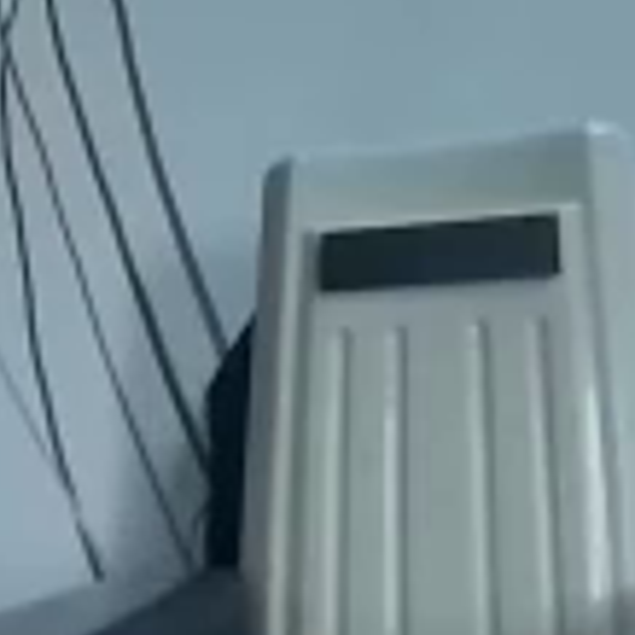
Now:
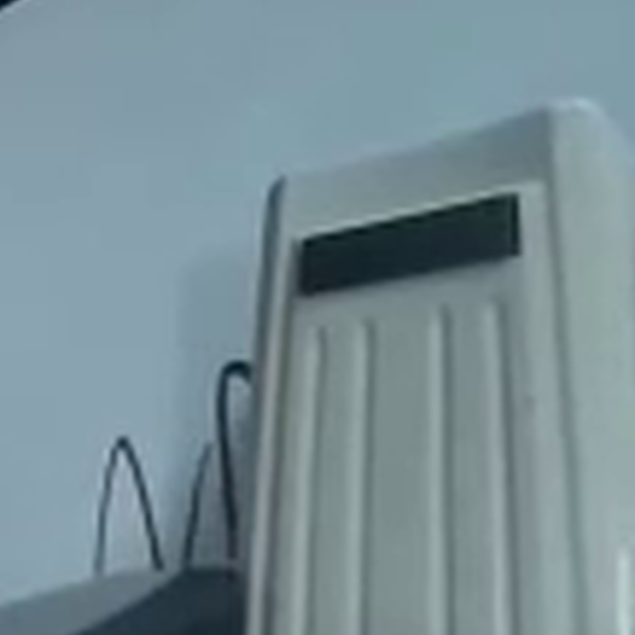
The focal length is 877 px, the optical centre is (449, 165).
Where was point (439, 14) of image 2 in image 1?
out of view
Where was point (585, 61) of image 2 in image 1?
out of view
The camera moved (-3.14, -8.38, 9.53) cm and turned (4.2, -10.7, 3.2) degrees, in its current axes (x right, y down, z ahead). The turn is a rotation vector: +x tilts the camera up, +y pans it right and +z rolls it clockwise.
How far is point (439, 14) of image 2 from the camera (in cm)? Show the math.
In image 1: out of view, so can't triangulate
Estimated depth: about 19.0 cm
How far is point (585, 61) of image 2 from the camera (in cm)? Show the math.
In image 1: out of view, so can't triangulate
Estimated depth: about 16.7 cm
